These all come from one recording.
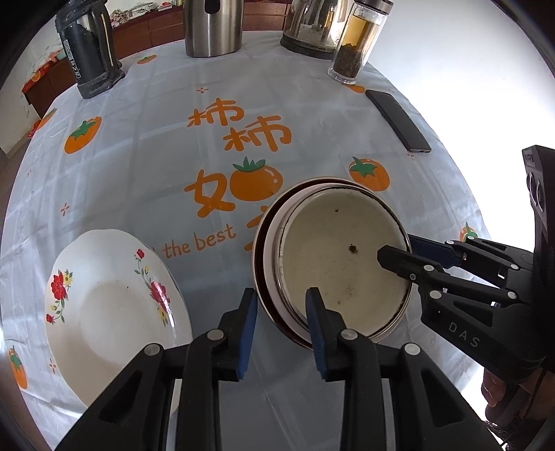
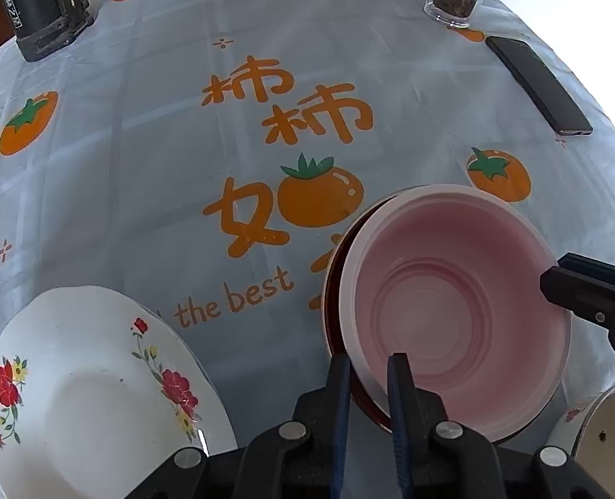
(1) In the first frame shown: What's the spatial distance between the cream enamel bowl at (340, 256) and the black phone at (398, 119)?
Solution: approx. 32.4 centimeters
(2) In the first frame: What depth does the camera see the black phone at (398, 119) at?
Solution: approx. 30.9 centimeters
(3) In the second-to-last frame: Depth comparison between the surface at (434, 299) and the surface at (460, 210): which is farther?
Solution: the surface at (460, 210)
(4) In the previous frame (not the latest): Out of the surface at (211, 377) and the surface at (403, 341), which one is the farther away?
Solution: the surface at (403, 341)
